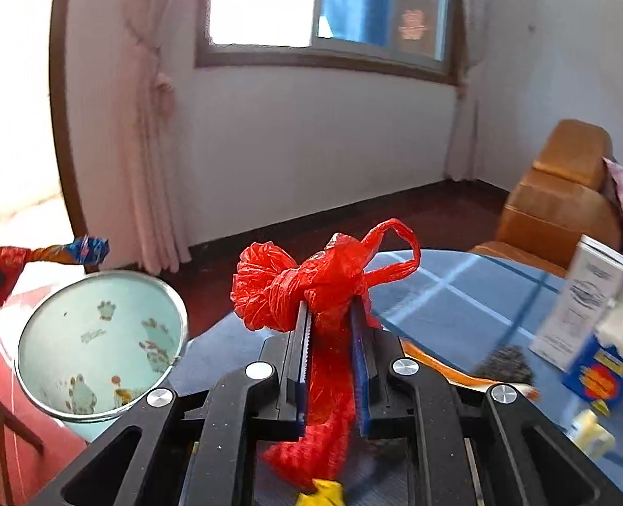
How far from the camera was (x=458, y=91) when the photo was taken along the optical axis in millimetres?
1988

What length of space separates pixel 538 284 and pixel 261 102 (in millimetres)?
1234

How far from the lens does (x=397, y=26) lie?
152.6 centimetres

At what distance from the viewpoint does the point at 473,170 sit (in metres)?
2.304

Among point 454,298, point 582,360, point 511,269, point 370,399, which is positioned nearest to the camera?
point 370,399

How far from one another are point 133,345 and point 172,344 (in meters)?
0.079

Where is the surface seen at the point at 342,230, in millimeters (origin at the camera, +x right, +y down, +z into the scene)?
(173, -124, 1809)

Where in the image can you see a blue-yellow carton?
[602, 371]

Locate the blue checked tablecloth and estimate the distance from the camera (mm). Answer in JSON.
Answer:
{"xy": [461, 297], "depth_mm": 354}

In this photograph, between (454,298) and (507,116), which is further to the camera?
(507,116)

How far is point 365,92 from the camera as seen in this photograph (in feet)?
5.058

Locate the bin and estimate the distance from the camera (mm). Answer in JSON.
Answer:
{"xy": [84, 319], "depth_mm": 363}

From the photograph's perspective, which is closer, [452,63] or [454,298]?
[454,298]

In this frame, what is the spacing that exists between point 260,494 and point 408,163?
2.107 meters

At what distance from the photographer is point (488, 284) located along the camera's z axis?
0.374 meters

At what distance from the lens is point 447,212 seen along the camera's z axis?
212.7 cm

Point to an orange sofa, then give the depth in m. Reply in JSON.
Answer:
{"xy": [560, 198], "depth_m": 0.823}

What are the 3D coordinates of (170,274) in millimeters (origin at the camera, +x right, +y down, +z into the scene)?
(-636, 104, 1366)

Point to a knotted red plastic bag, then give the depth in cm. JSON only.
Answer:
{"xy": [293, 286], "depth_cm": 12.1}

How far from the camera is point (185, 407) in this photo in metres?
0.072

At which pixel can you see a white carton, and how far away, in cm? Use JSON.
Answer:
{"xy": [581, 303], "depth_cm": 22.3}

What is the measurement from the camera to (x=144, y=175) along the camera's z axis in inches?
38.64

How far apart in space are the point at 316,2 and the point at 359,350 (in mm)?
1616
